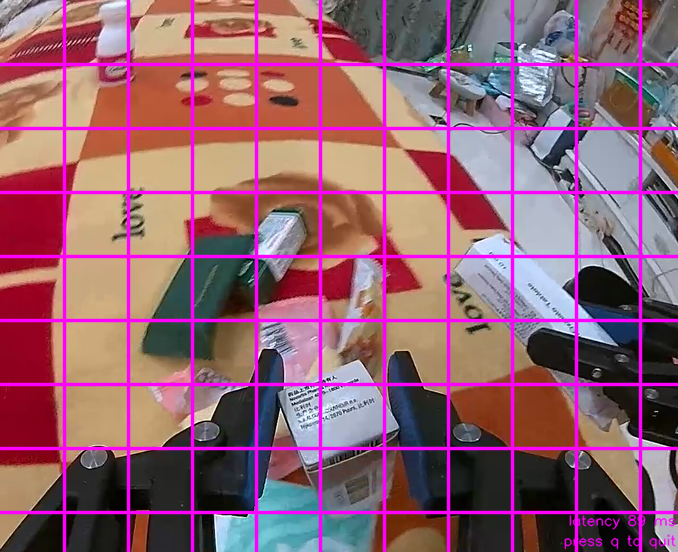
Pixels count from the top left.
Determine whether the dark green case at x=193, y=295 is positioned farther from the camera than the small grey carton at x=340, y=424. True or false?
true
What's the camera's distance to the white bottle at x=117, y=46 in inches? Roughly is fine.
roughly 13 in
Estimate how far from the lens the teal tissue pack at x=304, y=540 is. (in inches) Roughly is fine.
roughly 5 in
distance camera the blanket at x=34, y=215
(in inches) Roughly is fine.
roughly 9 in
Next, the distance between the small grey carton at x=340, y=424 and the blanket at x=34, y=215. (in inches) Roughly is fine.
roughly 12 in
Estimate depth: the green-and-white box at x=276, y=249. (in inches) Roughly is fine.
roughly 10 in
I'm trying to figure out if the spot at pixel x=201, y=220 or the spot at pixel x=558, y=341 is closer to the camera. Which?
the spot at pixel x=558, y=341
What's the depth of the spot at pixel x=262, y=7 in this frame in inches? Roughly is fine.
roughly 27 in
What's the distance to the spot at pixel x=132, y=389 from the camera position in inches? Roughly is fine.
roughly 7 in
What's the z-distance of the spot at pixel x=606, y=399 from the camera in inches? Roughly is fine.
roughly 6 in
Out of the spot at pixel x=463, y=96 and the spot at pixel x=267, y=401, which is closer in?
the spot at pixel x=267, y=401
